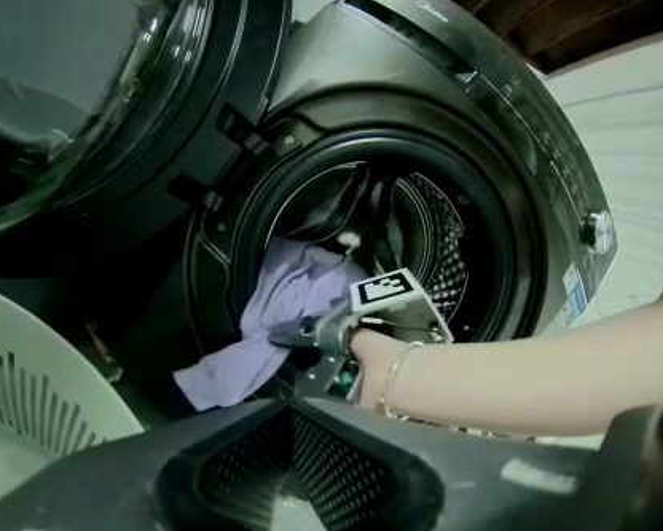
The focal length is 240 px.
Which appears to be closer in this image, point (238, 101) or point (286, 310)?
point (238, 101)

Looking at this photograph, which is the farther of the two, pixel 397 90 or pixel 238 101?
pixel 397 90

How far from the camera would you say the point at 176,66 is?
0.124 meters

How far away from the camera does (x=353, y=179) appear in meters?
0.689

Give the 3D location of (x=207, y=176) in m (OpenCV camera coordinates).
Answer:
(-0.121, -0.092, 0.215)

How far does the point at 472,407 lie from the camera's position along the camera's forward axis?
0.151 m

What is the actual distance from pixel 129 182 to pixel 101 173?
0.028 meters

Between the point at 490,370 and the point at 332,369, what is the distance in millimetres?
121

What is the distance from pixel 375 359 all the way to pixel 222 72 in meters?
0.271

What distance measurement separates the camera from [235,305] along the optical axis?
308 mm

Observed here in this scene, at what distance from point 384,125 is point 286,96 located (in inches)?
4.56

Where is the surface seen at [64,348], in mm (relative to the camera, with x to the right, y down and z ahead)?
(-193, 60, 105)

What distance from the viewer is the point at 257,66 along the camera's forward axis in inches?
6.90

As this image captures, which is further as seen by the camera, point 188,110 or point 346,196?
point 346,196

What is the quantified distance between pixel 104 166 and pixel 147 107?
6.1cm

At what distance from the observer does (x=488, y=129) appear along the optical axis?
0.253 m

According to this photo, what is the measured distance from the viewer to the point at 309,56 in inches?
9.35

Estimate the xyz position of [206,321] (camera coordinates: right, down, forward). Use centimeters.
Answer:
(-17.4, 7.8, 30.2)

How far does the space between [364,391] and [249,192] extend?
24.6 cm

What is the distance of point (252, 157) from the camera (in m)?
0.244

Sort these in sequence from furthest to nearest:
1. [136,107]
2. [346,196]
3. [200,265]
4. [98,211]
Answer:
[346,196], [200,265], [98,211], [136,107]

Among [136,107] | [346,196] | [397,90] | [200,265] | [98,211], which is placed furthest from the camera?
[346,196]

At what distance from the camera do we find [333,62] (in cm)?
23.8
